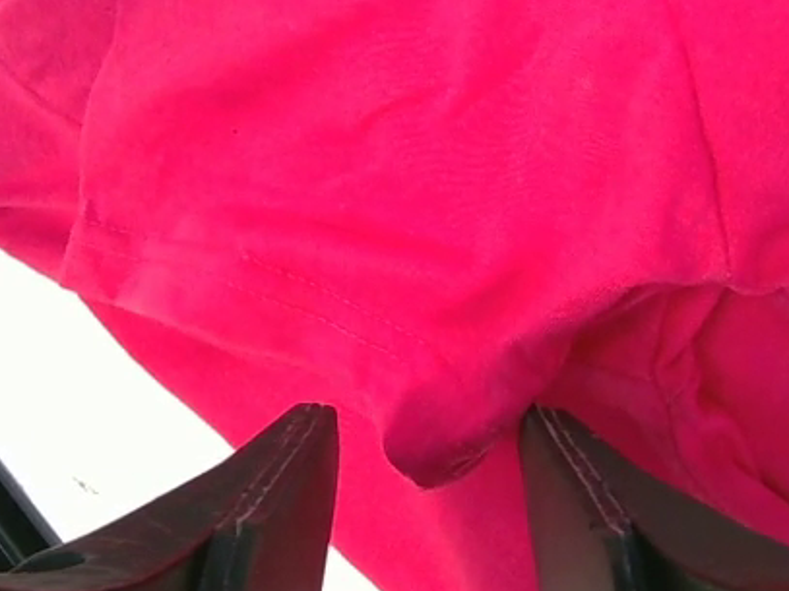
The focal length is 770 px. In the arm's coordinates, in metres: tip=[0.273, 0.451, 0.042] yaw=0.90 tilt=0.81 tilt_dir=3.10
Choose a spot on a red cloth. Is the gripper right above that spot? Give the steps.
Red cloth: at (663, 144)
Going straight down, the gripper lands at: (431, 402)
Error right in the image ≈ 0.041 m
Error up in the image ≈ 0.052 m
Image right, in the arm's axes = (cos(yaw), sin(yaw)) = (cos(0.90), sin(0.90)) = (0.622, 0.783)
Image up, in the arm's axes = (-sin(yaw), cos(yaw)) = (-0.783, 0.622)
Move = error right × image right + error up × image up = 0.041 × (0.622, 0.783) + 0.052 × (-0.783, 0.622) = (-0.015, 0.064) m
New position = tip + move = (0.273, 0.451) + (-0.015, 0.064) = (0.258, 0.515) m
Distance to move = √((-0.015)² + 0.064²) = 0.066 m
Lined up (within 0.02 m)? 0.066 ≥ 0.02, so no
